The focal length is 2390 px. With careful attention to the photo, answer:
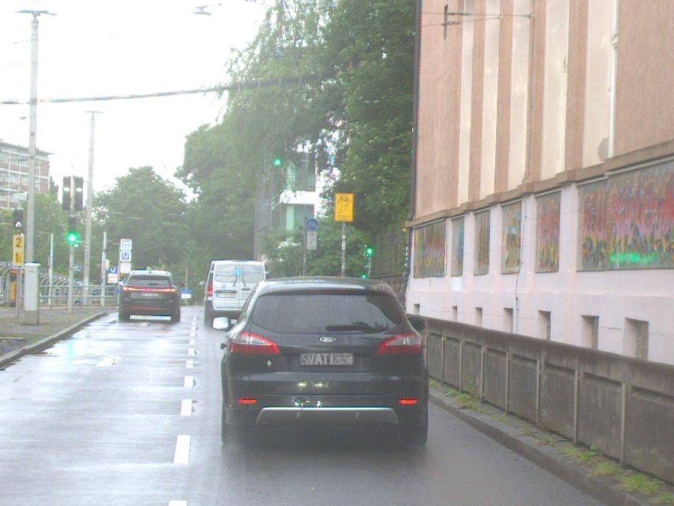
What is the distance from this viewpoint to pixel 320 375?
19.5m

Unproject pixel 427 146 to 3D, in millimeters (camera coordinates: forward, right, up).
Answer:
(66198, 2488, 2917)

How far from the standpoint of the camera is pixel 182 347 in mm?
71523

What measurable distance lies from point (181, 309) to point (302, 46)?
10846 mm

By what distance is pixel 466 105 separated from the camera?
51.7 m

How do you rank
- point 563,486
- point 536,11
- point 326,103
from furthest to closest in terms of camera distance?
1. point 326,103
2. point 536,11
3. point 563,486

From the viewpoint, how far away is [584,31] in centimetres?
3728

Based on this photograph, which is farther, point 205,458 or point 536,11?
point 536,11

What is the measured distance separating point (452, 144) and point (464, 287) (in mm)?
5379

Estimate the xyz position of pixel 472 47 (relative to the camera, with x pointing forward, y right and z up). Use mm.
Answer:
(51077, 2884, 4352)

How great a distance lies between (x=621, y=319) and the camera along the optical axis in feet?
97.8

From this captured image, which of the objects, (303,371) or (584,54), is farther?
(584,54)

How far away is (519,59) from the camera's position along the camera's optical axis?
45664mm

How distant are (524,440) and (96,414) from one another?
619 cm

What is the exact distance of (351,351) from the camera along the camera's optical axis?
19689mm

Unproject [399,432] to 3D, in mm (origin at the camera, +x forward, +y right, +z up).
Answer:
(20436, 533, -1521)

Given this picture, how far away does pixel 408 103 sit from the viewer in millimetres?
66623

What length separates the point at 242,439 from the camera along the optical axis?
773 inches

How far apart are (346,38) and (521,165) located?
33645 mm

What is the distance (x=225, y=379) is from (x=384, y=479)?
179 cm

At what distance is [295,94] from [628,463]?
5736cm

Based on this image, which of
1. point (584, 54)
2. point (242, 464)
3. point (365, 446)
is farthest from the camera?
point (584, 54)
